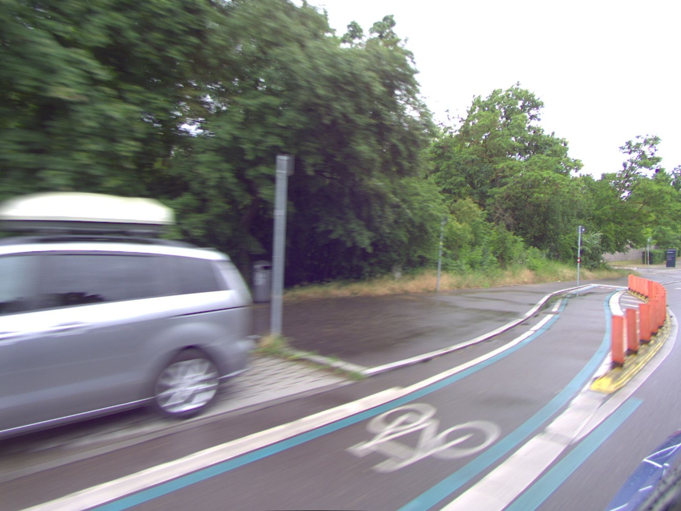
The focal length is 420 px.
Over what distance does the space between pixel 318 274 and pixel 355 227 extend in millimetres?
6926

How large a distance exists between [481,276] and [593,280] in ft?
32.6

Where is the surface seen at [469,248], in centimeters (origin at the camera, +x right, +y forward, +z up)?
(587, 1961, 29)

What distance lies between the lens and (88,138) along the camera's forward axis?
22.3ft

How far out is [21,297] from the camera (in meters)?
3.06

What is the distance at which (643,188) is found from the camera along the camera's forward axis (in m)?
30.6

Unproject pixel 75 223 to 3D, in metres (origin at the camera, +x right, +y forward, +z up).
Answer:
(-2.36, 3.64, 0.27)

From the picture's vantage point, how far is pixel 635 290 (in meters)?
18.6

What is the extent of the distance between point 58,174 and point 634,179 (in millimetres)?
39532

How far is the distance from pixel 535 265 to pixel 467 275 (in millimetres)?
6895

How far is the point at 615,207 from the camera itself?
33.9 metres

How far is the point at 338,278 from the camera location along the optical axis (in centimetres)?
1466

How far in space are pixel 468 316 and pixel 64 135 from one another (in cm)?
883

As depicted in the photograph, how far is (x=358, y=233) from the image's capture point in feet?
37.2

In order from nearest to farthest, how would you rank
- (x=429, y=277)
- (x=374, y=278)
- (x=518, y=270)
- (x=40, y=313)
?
1. (x=40, y=313)
2. (x=374, y=278)
3. (x=429, y=277)
4. (x=518, y=270)

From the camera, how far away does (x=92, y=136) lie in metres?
6.80

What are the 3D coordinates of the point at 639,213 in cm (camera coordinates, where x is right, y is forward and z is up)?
(2191, 3229, 300)

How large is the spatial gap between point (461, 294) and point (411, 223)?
282cm

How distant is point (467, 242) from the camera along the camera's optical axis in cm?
1923

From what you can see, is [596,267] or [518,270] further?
[596,267]

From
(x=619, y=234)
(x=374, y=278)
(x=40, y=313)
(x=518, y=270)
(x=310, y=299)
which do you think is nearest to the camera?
(x=40, y=313)

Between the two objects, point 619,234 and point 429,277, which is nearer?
point 429,277
